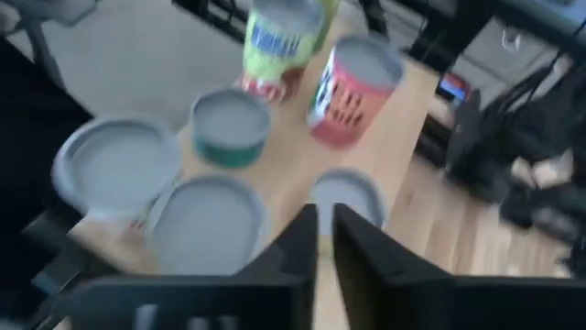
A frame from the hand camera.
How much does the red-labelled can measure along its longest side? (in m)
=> ~0.104 metres
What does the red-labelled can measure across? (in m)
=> ~0.057 metres
